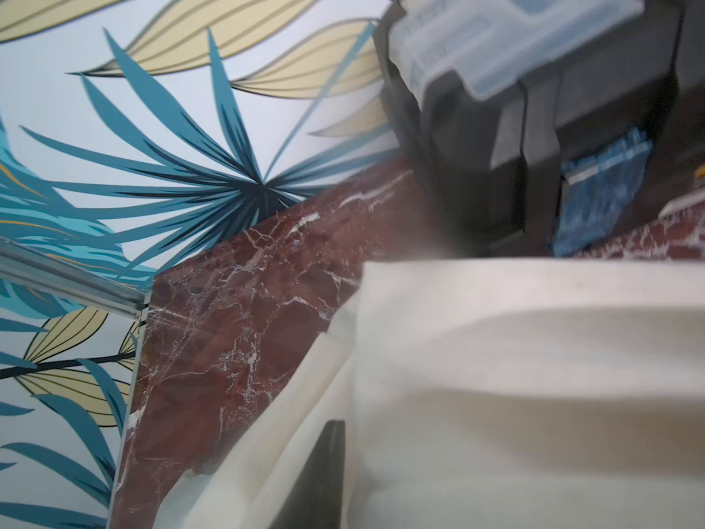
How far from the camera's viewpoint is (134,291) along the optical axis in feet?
1.731

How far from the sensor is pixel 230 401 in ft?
1.156

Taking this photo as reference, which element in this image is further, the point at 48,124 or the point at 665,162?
the point at 48,124

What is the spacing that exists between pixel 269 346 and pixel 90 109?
0.947 feet

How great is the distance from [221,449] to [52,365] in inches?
11.10

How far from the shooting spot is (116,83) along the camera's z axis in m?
0.299

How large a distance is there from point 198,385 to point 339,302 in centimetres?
20.4

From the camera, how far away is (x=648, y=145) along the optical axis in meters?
0.143

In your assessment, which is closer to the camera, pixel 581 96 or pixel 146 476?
pixel 581 96

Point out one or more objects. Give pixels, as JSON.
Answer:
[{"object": "cloth", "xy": [547, 389]}]

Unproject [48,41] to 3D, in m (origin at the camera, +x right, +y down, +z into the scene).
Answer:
(-0.254, -0.175, 0.268)

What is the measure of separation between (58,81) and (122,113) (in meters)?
0.046

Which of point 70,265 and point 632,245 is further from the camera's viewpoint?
point 70,265

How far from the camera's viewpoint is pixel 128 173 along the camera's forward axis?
1.215 feet

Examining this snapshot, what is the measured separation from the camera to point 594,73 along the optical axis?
130mm

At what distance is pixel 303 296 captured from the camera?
0.372 metres

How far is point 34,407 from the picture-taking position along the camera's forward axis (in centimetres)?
39.5

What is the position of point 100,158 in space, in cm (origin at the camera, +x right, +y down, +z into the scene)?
(-27.9, -11.0, 35.1)
